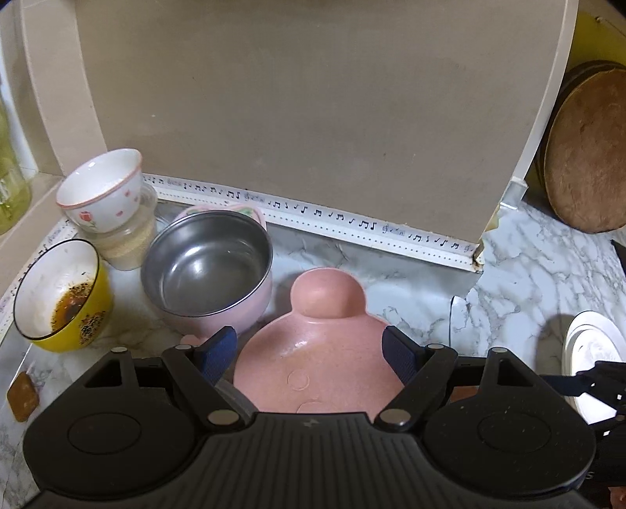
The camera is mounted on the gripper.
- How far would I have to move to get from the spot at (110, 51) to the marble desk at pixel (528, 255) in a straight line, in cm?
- Around 62.8 centimeters.
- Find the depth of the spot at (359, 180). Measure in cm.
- Around 26.0 centimeters.
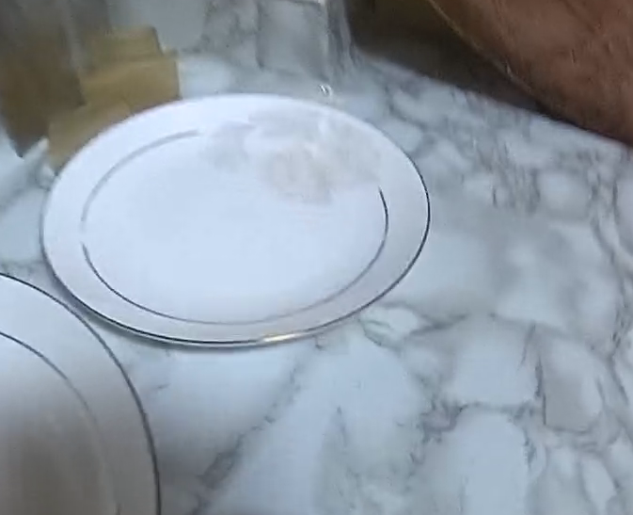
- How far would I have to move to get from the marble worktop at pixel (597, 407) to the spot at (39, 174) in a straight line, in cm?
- Around 26.4 centimeters.
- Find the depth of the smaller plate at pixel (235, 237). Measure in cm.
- Around 28.1 centimeters.
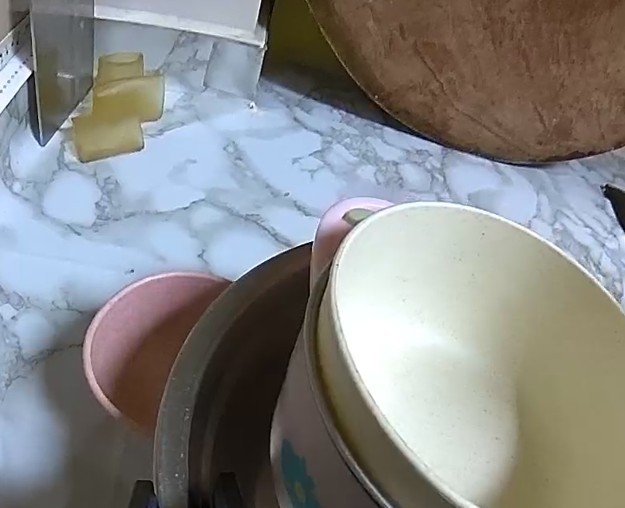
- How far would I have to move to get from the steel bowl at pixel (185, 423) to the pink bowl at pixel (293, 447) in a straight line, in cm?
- Around 2.7 centimeters.
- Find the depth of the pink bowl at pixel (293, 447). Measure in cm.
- Around 13.9 centimeters.
